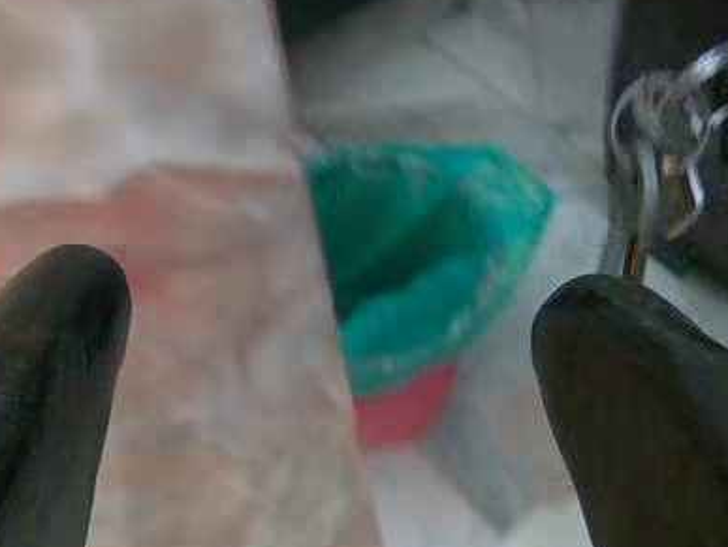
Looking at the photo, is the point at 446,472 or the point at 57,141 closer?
the point at 57,141

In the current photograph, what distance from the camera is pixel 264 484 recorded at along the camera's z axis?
13.92 inches

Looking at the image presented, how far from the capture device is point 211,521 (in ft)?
1.13

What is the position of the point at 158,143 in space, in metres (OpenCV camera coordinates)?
(-0.056, -0.035, 0.200)

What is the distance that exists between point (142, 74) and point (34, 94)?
27 mm

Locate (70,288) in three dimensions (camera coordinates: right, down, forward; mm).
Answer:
(-34, 2, 85)

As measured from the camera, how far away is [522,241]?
0.69 meters

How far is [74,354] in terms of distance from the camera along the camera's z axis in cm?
7.5

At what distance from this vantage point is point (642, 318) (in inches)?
3.42

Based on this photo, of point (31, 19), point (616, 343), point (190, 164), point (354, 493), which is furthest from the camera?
point (354, 493)

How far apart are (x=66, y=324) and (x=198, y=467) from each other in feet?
0.81

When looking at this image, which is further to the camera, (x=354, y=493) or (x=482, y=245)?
(x=482, y=245)

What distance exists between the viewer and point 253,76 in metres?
0.21

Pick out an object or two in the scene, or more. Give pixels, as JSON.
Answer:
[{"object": "keys", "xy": [644, 151]}]

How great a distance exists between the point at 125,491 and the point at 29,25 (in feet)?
0.63

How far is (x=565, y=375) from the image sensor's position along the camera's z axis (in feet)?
0.32

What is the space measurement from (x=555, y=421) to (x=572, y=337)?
13 mm

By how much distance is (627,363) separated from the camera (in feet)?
0.27
